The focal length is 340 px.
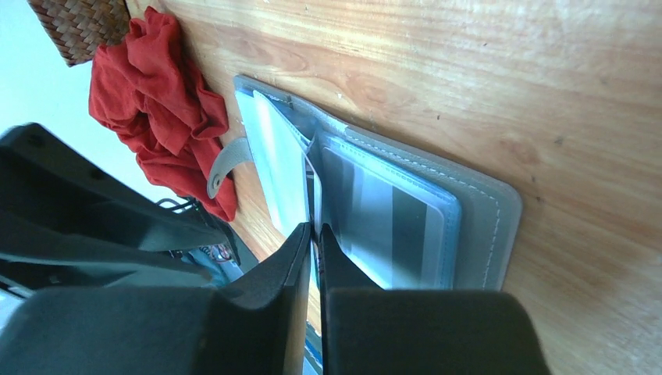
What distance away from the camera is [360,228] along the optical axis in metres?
0.133

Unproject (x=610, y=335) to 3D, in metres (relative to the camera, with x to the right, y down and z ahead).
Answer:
(0.065, 0.034, 0.076)

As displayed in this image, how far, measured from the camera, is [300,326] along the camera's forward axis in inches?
4.18

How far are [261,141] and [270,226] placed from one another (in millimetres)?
122

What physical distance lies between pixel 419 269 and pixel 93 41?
0.423 m

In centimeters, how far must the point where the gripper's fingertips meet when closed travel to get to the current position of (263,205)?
13.2

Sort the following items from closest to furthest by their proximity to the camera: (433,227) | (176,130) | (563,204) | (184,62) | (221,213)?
(563,204) → (433,227) → (184,62) → (176,130) → (221,213)

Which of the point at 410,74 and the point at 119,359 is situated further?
the point at 410,74

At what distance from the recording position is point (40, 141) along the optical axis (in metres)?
0.184

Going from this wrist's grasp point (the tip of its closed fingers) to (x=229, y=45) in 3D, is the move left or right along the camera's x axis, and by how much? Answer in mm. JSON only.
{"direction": "left", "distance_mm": 46}

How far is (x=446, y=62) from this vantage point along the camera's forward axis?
3.10 inches

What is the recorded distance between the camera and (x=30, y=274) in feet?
0.571

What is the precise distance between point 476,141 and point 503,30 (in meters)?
0.026

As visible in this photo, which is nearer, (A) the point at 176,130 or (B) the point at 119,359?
(B) the point at 119,359

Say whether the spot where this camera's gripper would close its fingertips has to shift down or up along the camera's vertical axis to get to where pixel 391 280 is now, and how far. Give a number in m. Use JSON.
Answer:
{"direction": "down", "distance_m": 0.018}

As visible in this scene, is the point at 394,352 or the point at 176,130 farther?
the point at 176,130

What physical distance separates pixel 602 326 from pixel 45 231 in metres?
0.224

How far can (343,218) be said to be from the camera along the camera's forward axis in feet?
0.458

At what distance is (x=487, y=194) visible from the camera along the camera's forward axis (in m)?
0.084

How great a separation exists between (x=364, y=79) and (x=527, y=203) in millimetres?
58

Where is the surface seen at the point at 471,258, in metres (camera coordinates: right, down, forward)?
(0.042, 0.021, 0.096)

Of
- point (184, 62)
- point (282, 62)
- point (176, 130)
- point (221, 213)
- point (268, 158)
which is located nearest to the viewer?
point (282, 62)

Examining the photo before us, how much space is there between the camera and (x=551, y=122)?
0.066 metres

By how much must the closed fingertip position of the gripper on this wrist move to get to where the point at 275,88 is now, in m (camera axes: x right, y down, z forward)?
(-0.018, -0.064, 0.005)

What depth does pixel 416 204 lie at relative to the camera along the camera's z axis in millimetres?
102

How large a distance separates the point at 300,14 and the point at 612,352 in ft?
0.428

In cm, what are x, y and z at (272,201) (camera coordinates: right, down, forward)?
(-3.4, 0.9, 20.4)
